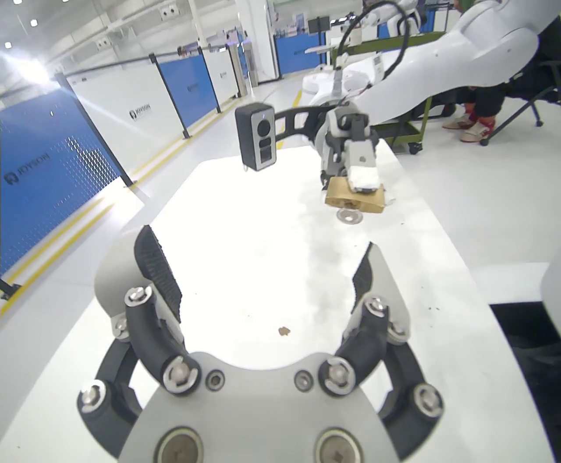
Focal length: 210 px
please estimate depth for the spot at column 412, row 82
28.8 centimetres.
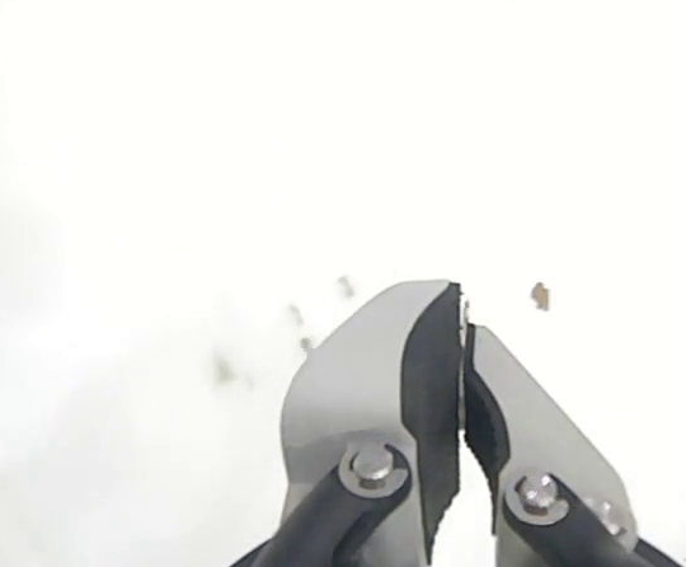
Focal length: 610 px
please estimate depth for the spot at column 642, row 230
31.3 centimetres.
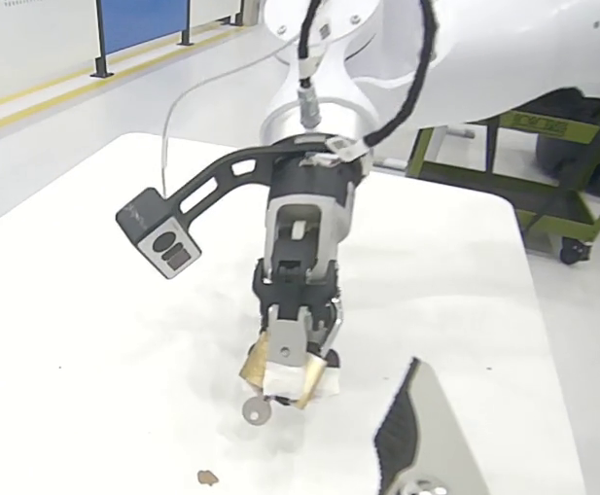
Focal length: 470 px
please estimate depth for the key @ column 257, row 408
27.5 centimetres.
